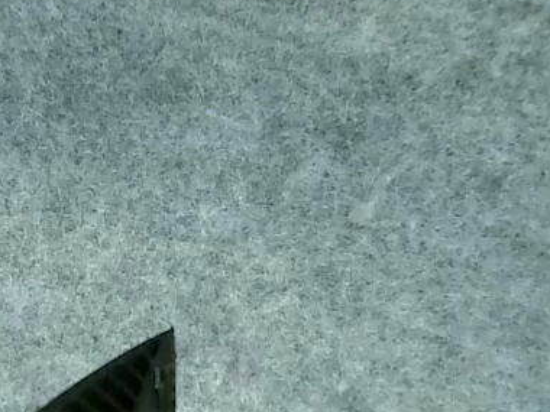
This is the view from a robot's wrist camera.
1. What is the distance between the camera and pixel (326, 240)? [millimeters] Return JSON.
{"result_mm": 163}
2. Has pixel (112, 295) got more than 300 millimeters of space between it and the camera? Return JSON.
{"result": false}
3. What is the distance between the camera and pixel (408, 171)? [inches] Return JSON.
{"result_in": 6.3}
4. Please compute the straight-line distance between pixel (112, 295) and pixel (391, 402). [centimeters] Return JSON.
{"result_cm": 7.6}
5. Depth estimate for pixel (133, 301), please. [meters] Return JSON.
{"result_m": 0.164}
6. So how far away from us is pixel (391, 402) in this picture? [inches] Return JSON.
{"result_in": 6.6}
